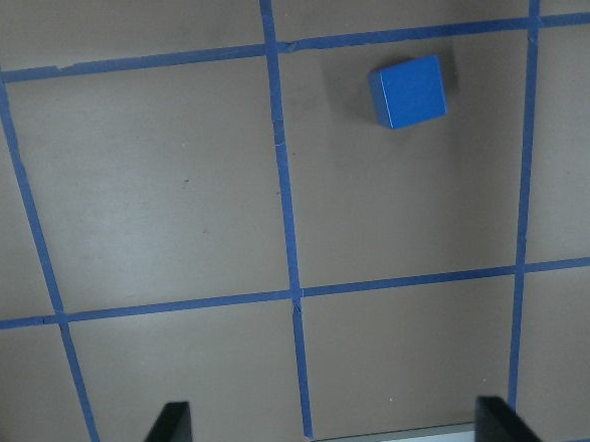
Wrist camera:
Q: The block sits on which side of the fingers, left or right?
A: right
Q: The block: still ahead of the fingertips after they advance 20 inches in the direction they face? Return a boolean.
A: false
Q: Give the up/down error between the gripper's forward axis and the block, measured in the wrist camera view. No need to be exact.
A: up 6 inches
